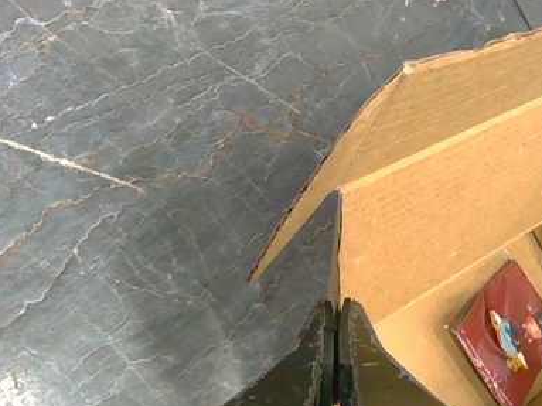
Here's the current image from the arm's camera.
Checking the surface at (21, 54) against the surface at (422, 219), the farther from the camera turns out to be the surface at (21, 54).
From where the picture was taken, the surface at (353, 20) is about 315 mm away.
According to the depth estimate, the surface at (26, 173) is 256 mm from the camera.
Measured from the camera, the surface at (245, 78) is 291 mm away.
